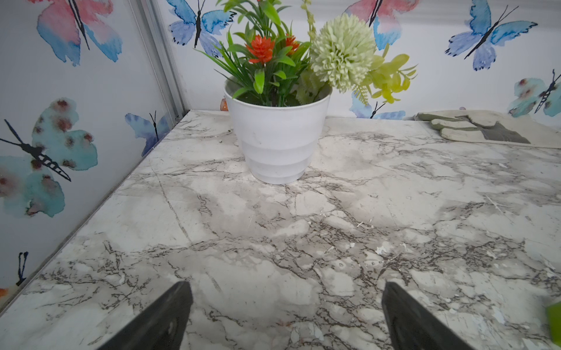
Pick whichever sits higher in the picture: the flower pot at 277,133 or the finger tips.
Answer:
the flower pot at 277,133
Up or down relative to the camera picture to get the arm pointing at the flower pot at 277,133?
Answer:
up
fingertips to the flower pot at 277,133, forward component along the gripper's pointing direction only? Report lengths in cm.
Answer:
14.2
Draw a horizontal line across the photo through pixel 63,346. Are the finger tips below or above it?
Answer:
above
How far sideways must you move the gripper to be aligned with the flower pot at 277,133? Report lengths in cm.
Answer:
left 0.6
